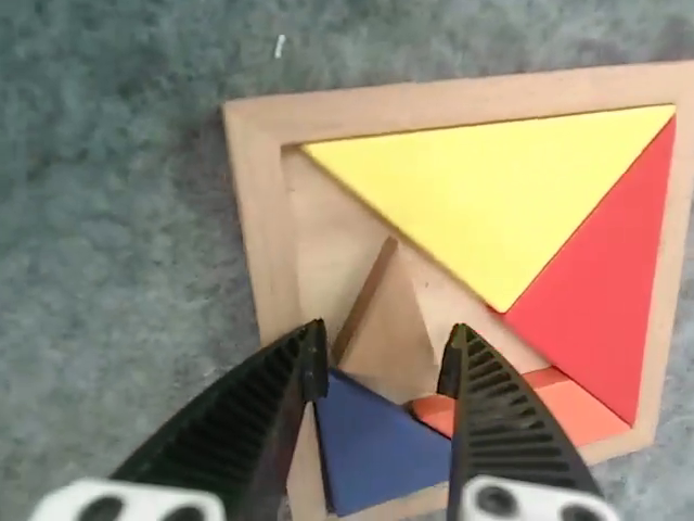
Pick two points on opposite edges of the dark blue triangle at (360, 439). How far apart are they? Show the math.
Actual span ≈ 3.4 cm
Endpoints: (319, 445), (435, 431)
Span in the image = sqrt((435 - 319)^2 + (445 - 431)^2) = 117 px
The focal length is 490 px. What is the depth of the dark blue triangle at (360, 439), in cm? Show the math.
Depth = focal length * actual span / span in the image = 490 * 3.4 / 117 = 14.2 cm
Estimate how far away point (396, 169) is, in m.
0.116
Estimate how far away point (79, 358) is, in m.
0.118
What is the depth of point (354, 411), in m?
0.134
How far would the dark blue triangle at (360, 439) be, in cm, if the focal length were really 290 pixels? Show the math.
Depth = focal length * actual span / span in the image = 290 * 3.4 / 117 = 8.4 cm
